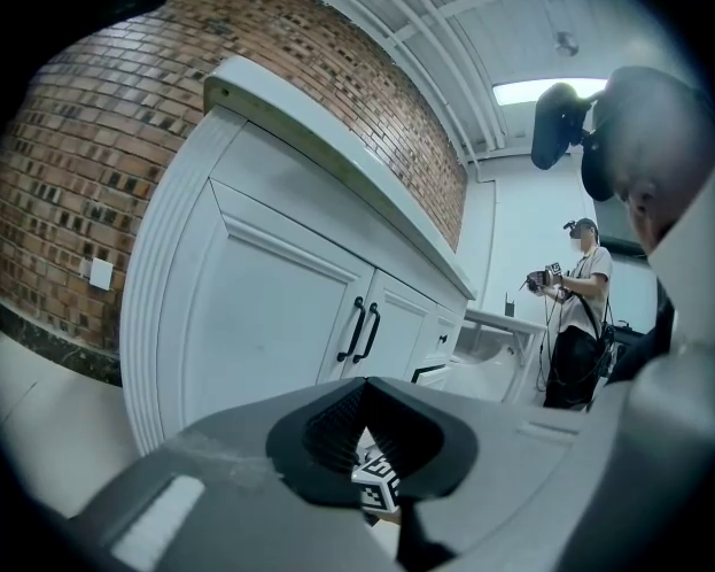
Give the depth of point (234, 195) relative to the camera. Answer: 163 millimetres.
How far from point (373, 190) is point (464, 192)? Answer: 2123 millimetres.
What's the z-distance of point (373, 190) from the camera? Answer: 248 millimetres.
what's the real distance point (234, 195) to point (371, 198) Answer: 200 millimetres.
